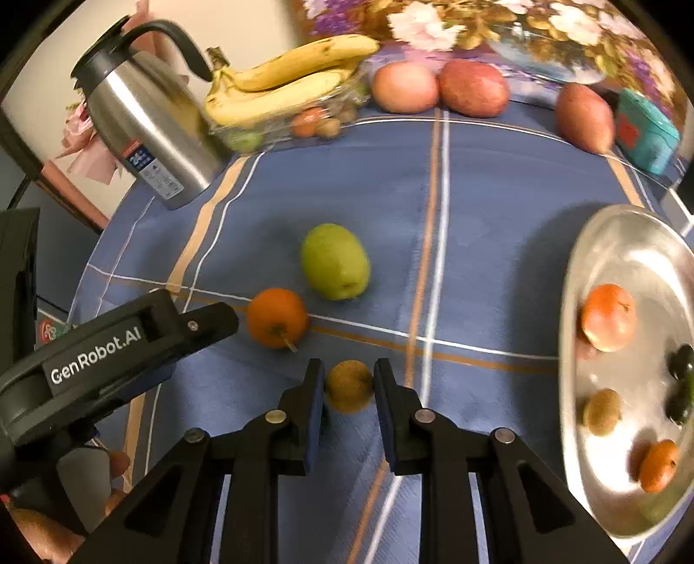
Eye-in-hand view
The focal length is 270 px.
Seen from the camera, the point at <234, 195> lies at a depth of 25 centimetres.
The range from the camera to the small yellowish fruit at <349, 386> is 12 centimetres.
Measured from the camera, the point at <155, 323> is 8 centimetres away.
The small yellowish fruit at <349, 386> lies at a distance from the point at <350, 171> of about 18 centimetres.
